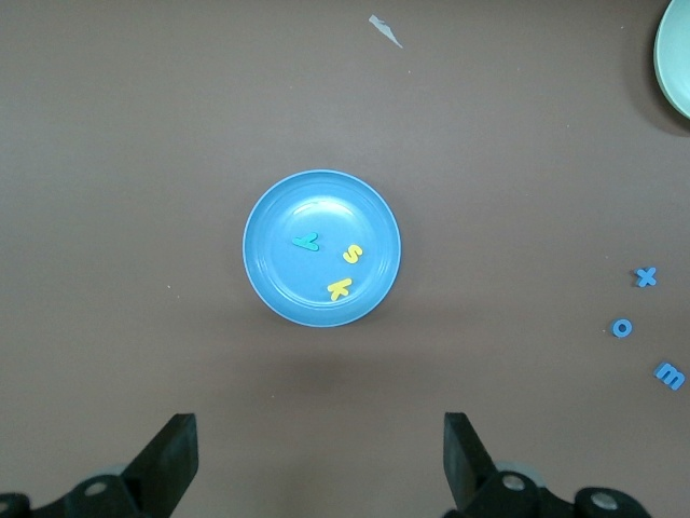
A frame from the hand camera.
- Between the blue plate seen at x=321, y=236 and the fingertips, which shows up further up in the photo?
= the blue plate seen at x=321, y=236
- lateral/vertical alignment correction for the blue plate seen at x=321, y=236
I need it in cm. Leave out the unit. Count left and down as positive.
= [2.5, -6.4]
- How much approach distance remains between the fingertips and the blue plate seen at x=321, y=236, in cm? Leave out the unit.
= 38.3
